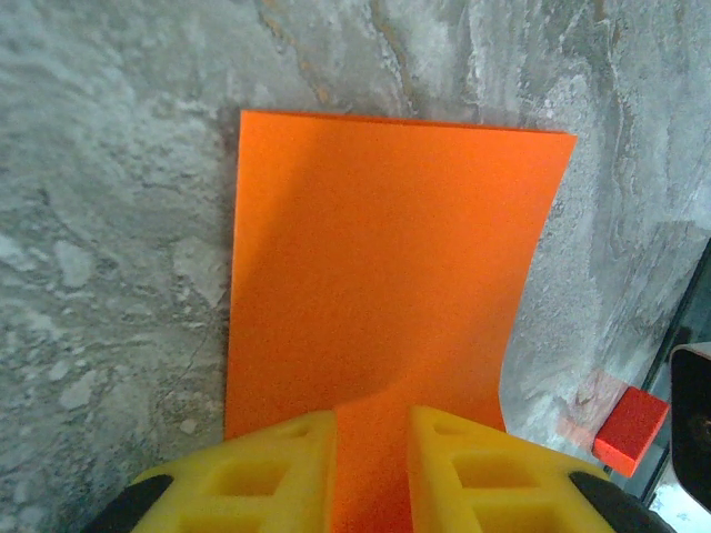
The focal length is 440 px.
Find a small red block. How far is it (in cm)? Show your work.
Location: (631, 431)
Edge pixels: (607, 466), (651, 394)
Apparent size = sqrt((651 - 607)^2 + (466 - 394)^2) = 84 px
Actual size: about 6.7 cm
Distance = focal length * actual size / apparent size = 440 * 6.7 / 84 = 35.1 cm
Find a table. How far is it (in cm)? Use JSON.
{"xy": [100, 255], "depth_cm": 5.0}
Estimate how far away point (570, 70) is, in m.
0.108
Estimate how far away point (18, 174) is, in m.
0.042
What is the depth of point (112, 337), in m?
0.055
